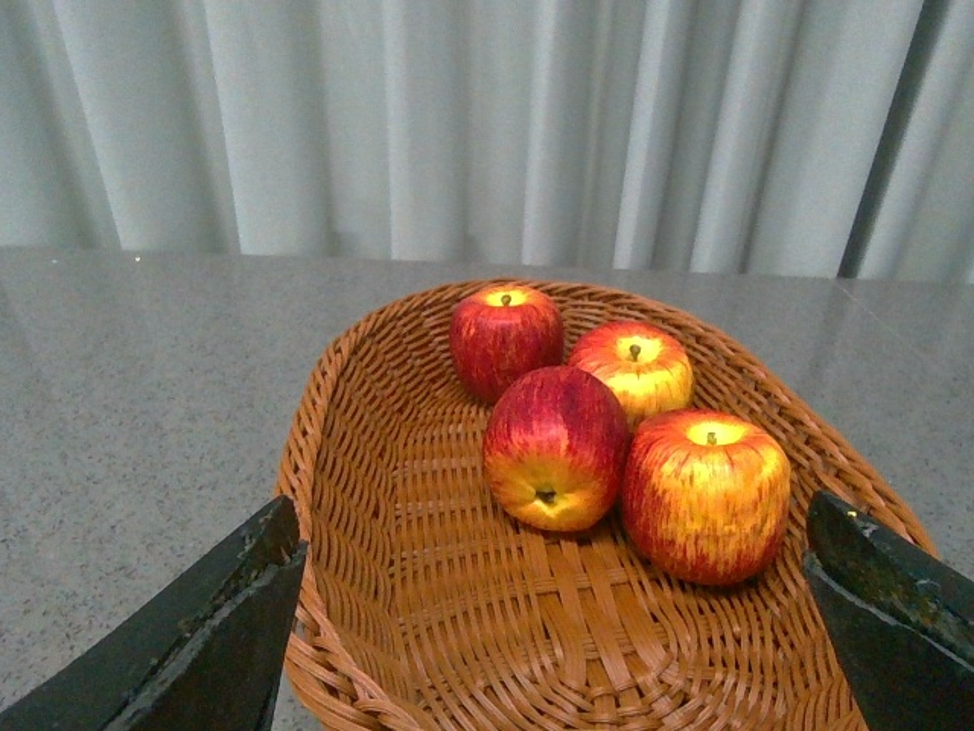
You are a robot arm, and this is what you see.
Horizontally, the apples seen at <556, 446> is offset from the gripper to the right.
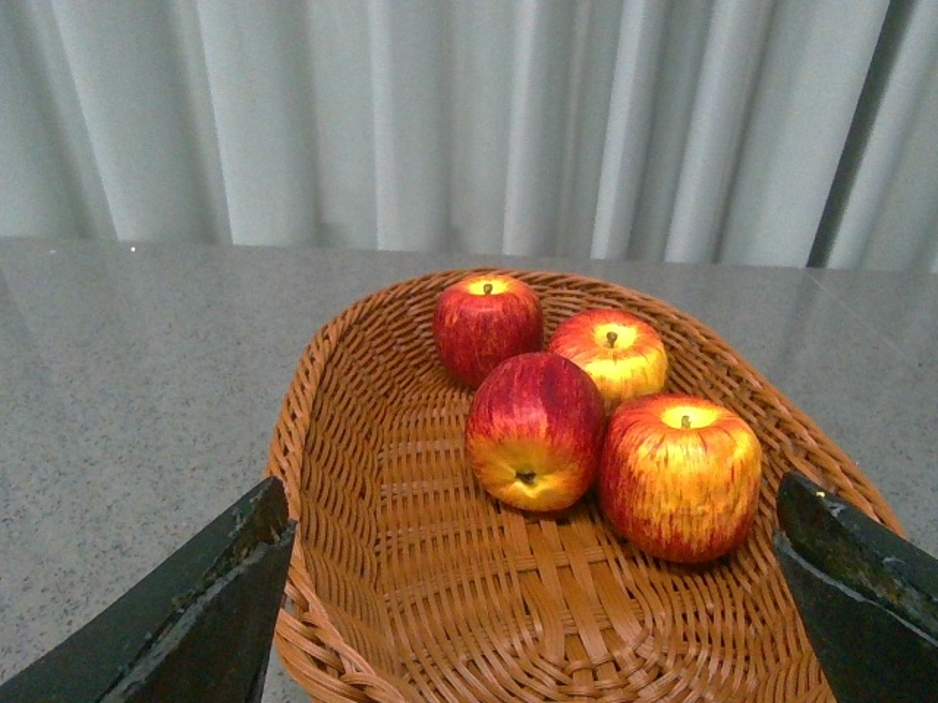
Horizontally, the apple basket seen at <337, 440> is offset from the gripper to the left.
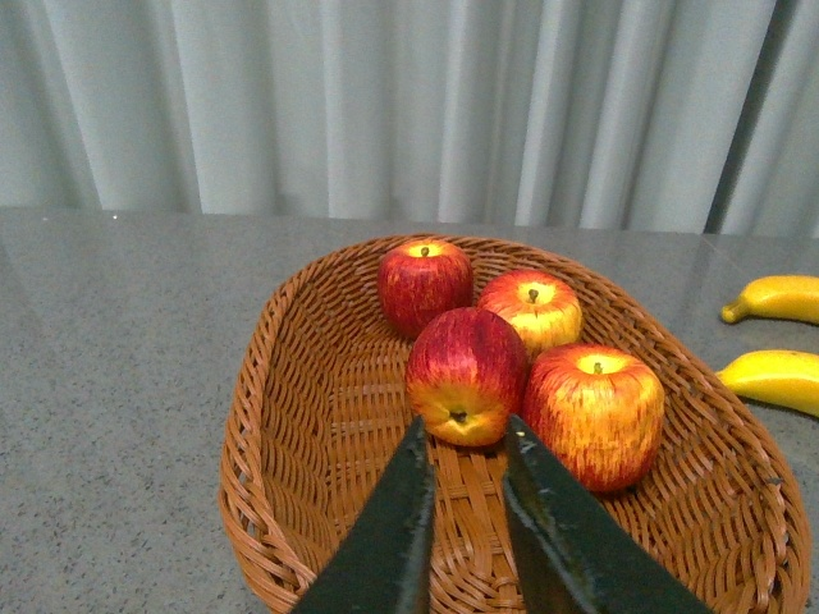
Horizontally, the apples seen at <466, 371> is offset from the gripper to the right.
